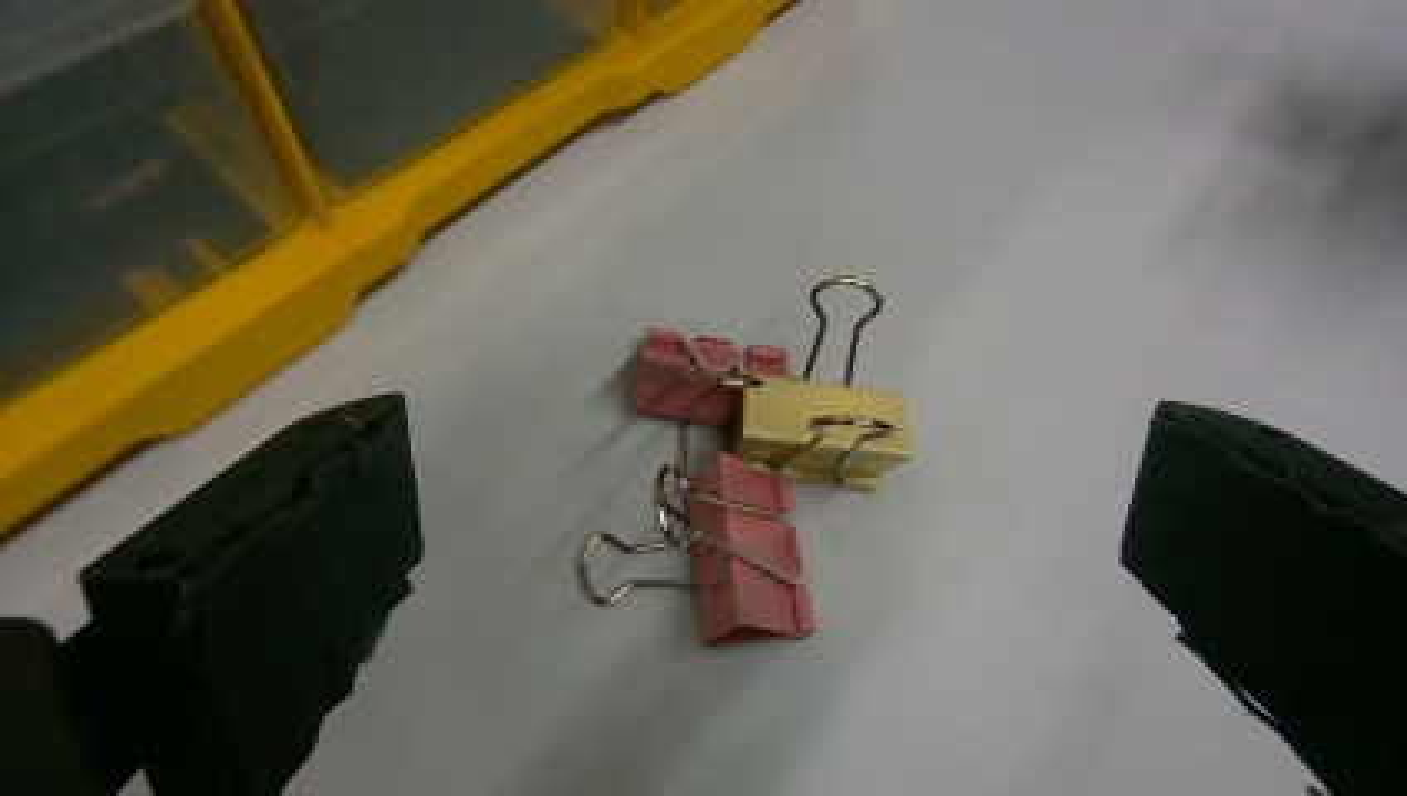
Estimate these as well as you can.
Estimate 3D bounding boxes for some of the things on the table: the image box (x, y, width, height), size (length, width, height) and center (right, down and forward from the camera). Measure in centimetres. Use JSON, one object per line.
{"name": "pink binder clip", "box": [684, 451, 129, 192], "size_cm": [4.1, 2.6, 2.0], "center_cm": [1.0, 3.8, 17.6]}

